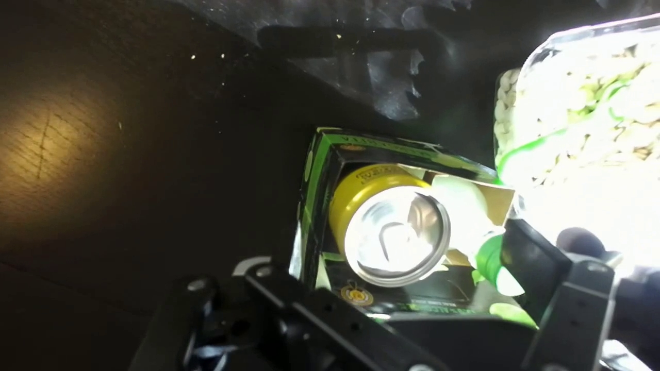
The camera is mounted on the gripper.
Operator: Camera-to-spot at pixel (x=335, y=337) range in centimetres? Format: JSON
Robot: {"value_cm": 8.1}
Operator: Which is closer: the yellow can, the spot at pixel (x=241, y=107)? Format: JSON
Robot: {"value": "yellow can"}
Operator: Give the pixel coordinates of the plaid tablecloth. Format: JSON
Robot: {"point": null}
